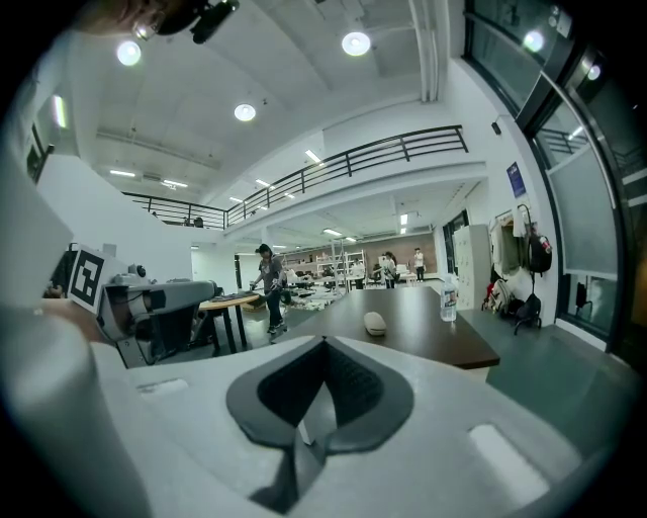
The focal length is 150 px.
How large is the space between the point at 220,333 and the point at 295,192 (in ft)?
12.22

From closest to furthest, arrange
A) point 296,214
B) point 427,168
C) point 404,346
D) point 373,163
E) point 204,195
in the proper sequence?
point 404,346, point 427,168, point 373,163, point 296,214, point 204,195

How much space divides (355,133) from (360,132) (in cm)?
13.5

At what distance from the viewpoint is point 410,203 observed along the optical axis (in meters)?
4.05

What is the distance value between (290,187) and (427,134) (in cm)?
359.1

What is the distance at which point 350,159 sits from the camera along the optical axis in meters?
3.21

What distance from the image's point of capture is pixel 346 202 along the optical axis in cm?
316.0

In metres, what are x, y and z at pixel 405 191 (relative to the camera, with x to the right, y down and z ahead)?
(1.643, -1.362, 2.734)

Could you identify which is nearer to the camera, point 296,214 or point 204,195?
point 296,214

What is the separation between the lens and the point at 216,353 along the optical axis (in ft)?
5.50

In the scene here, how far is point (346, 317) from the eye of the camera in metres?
0.85

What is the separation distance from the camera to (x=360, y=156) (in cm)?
309.7

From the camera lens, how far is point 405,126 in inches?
103.03

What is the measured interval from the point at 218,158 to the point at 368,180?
5.55m

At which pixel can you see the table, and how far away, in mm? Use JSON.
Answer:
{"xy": [434, 340], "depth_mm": 445}

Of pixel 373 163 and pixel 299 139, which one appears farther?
pixel 299 139

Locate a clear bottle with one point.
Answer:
(447, 298)

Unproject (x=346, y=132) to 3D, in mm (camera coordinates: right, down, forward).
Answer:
(570, -3353, 3331)

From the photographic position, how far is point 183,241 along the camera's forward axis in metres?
2.93
